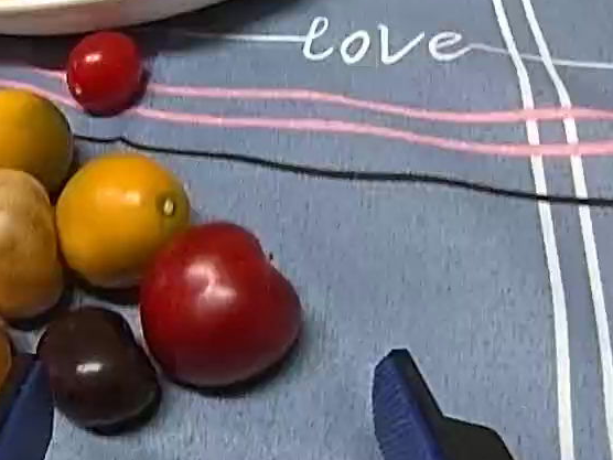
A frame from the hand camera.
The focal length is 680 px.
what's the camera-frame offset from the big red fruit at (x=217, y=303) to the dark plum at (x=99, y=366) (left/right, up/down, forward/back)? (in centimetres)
left: 2.8 / down: 1.5 / forward: 0.1
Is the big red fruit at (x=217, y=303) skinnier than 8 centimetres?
yes
